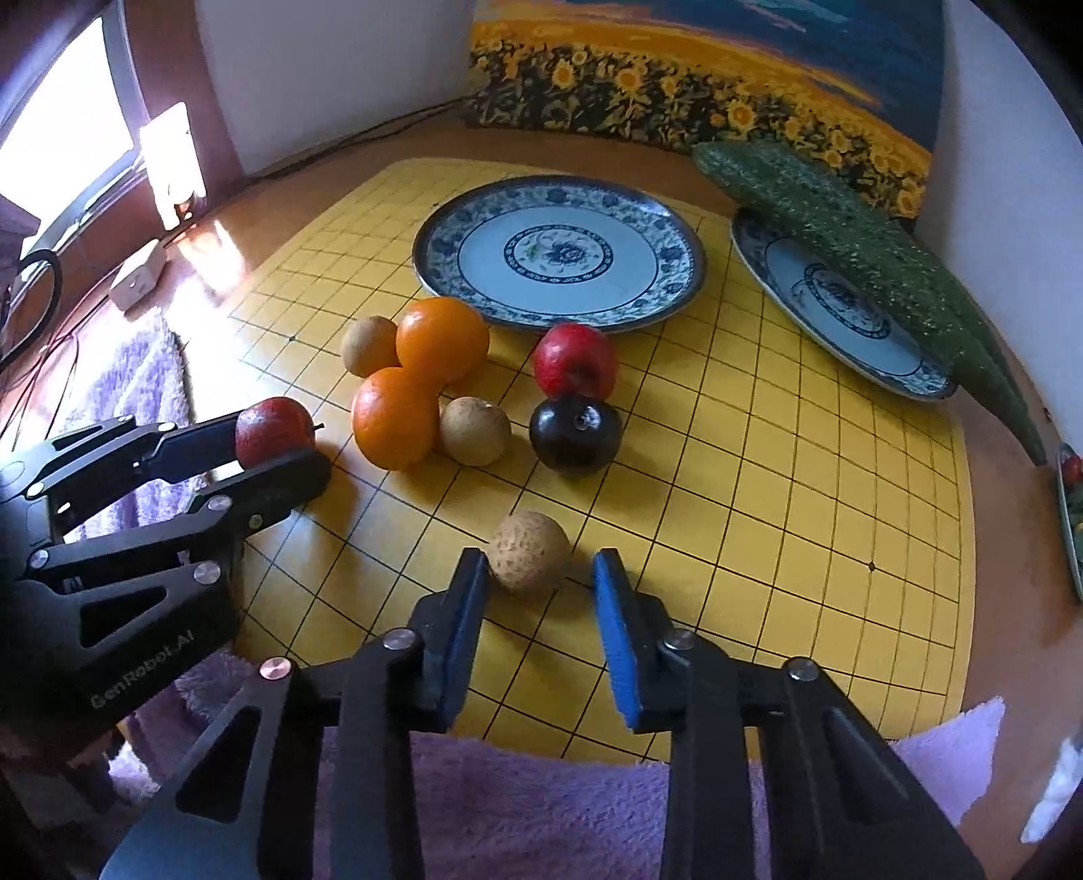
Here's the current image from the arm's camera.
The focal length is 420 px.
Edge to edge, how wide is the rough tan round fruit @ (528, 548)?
Looks like 2.2 cm.

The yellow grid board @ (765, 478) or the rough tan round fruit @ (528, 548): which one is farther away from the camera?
It's the yellow grid board.

